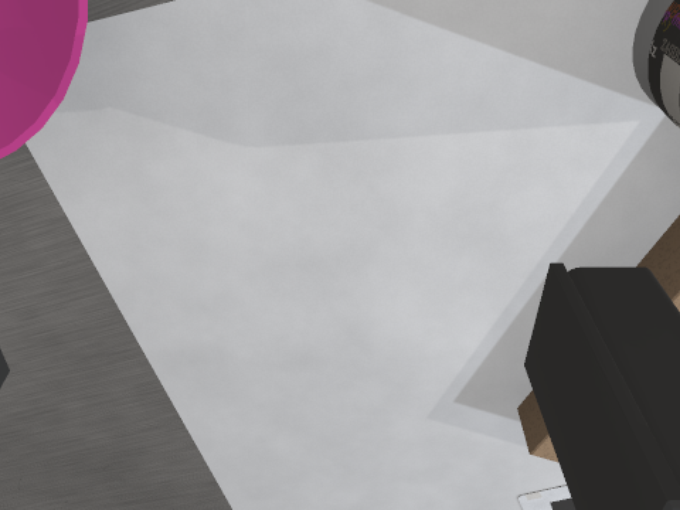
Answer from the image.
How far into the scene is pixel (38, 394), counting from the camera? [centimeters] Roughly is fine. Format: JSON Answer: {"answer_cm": 35}
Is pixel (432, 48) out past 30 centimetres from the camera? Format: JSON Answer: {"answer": false}
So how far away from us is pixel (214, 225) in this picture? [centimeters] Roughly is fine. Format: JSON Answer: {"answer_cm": 28}
